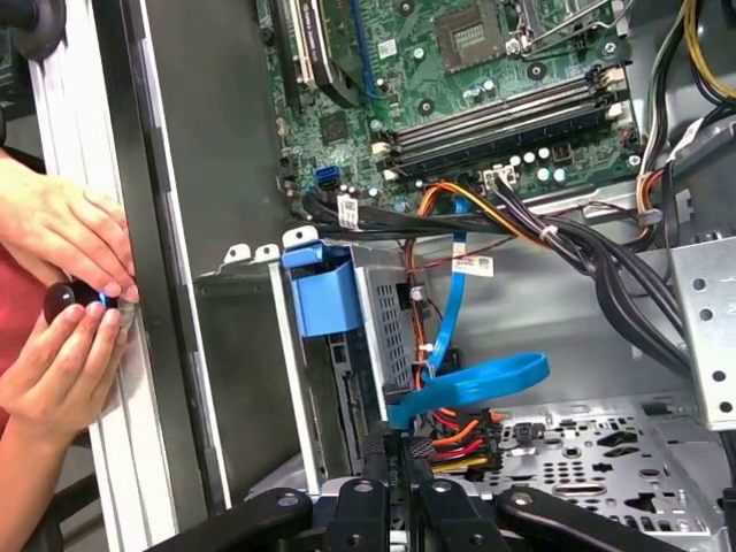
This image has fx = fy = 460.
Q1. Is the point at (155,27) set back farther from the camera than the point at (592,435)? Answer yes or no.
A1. no

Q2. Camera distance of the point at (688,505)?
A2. Roughly 0.180 m.

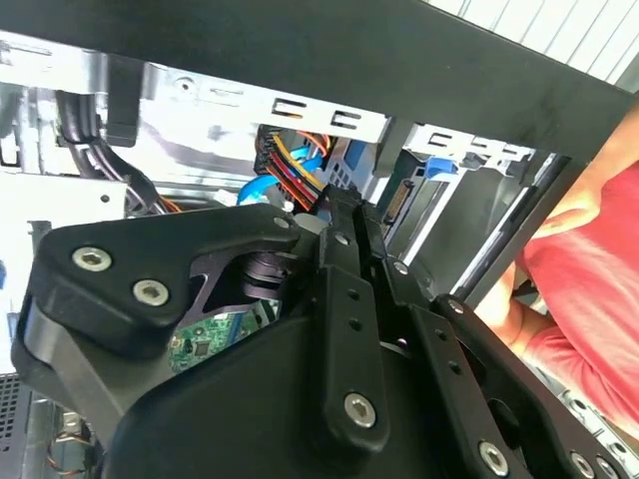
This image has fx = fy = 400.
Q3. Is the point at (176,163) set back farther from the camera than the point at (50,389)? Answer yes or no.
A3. yes

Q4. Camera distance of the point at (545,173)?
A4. Roughly 0.208 m.

